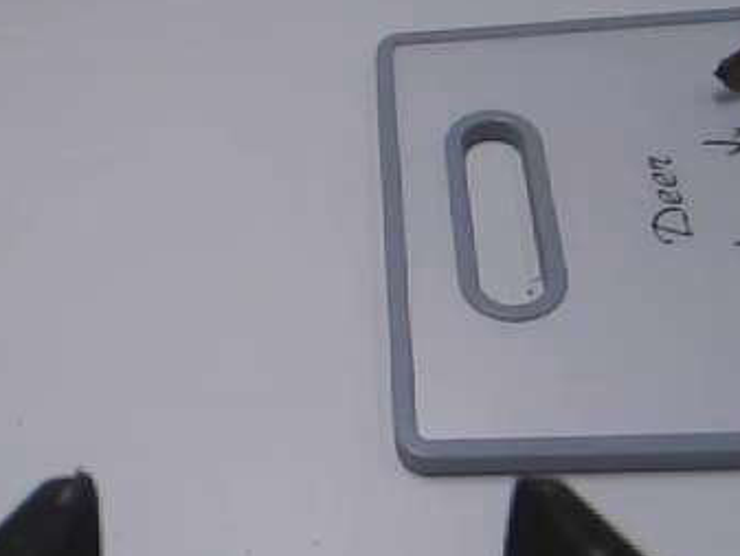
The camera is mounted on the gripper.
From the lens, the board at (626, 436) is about 37.1 cm away.
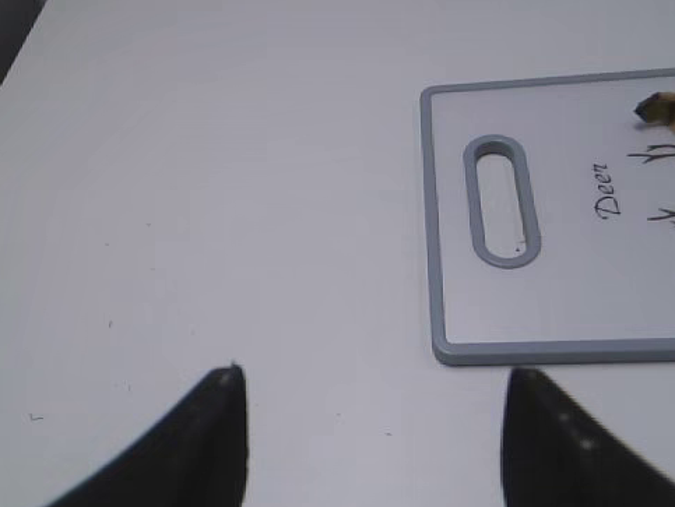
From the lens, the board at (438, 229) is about 42.0 cm away.
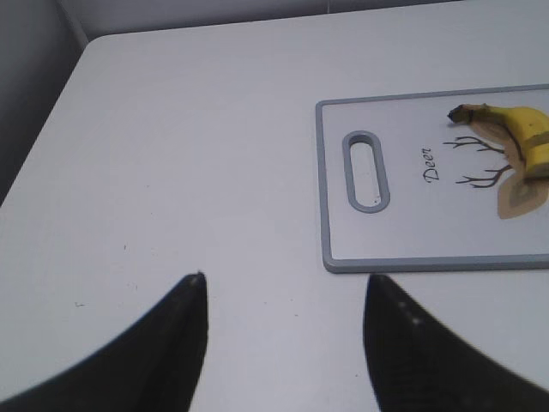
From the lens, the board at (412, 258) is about 36.1 cm away.
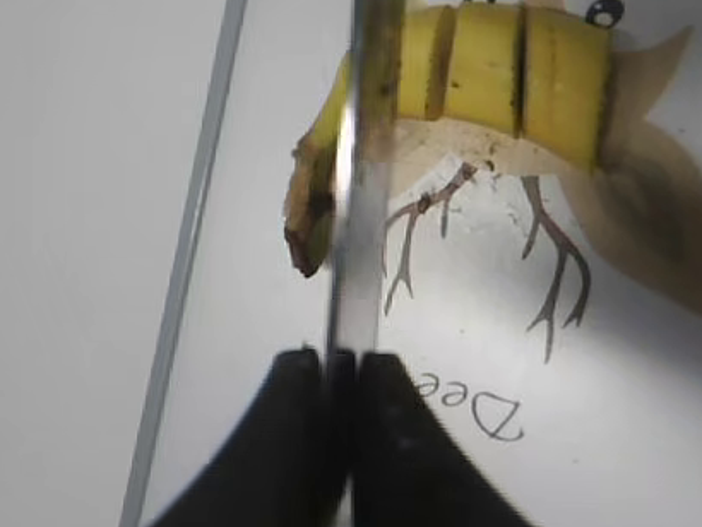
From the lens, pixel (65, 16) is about 32.6 cm away.
